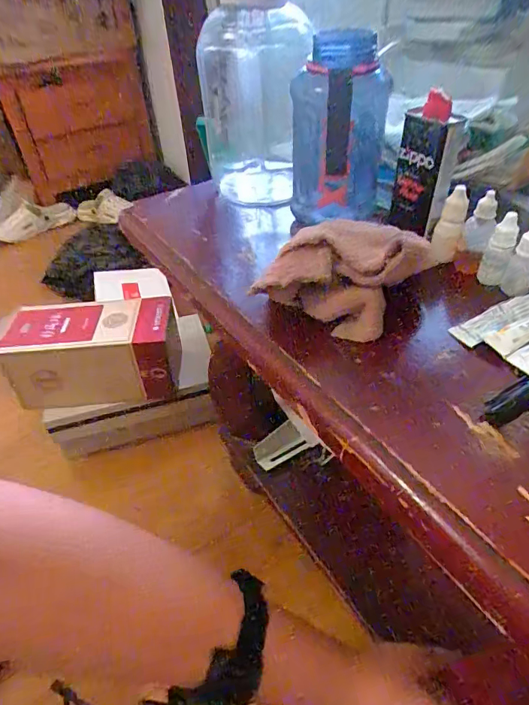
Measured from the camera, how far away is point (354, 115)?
39.5 cm

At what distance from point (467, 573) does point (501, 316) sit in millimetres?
194

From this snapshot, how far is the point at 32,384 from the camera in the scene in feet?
2.53

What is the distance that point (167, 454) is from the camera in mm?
905

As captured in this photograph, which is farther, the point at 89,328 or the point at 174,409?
the point at 174,409

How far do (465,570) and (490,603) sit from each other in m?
0.02

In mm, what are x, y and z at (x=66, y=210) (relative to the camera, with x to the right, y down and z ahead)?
(-676, -486, 1518)

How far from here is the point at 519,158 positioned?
1.454 feet

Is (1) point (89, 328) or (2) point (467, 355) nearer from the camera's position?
(2) point (467, 355)

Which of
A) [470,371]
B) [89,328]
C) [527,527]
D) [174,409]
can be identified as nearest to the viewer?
[527,527]

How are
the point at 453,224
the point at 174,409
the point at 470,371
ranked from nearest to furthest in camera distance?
1. the point at 470,371
2. the point at 453,224
3. the point at 174,409

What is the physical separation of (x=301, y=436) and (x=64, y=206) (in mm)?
1228

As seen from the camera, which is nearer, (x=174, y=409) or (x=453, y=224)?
(x=453, y=224)

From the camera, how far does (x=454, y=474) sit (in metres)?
0.25

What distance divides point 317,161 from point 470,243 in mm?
172

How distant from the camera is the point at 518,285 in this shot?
1.221ft

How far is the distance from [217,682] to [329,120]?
45.8 cm

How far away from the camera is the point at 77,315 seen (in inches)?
30.56

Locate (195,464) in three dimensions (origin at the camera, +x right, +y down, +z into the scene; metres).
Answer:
(-0.143, 0.234, 0.925)

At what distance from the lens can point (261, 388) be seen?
0.89 metres

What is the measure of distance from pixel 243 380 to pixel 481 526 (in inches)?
24.97

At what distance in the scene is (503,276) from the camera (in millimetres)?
375

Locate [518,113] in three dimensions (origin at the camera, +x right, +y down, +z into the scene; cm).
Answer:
(26.0, -24.5, 45.5)
